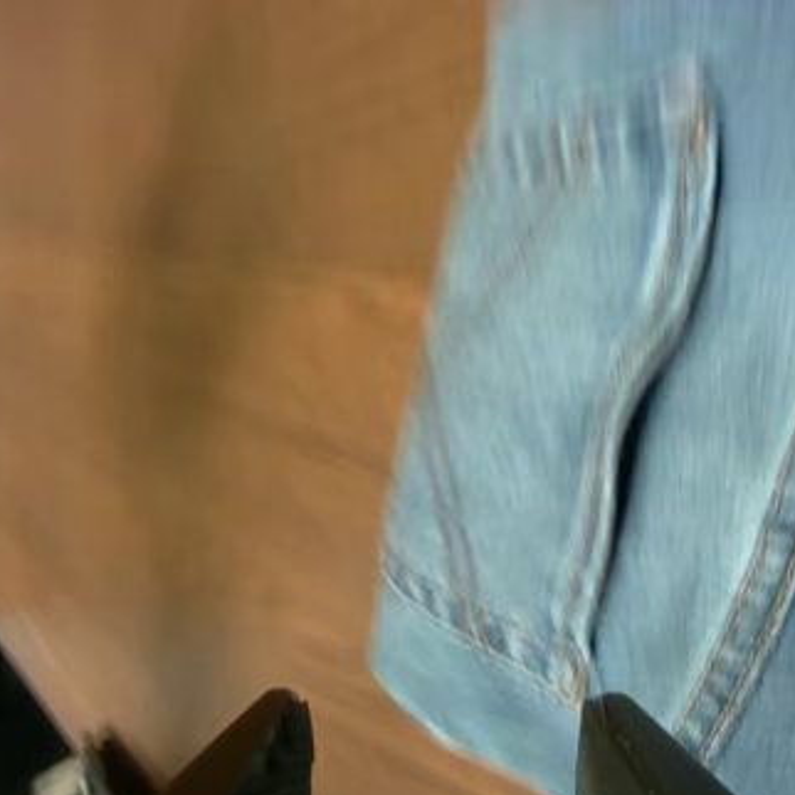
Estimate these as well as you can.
Longest visible extent of the back pocket at column 583, row 213, in inches? Leave out the unit. Answer: 7.7
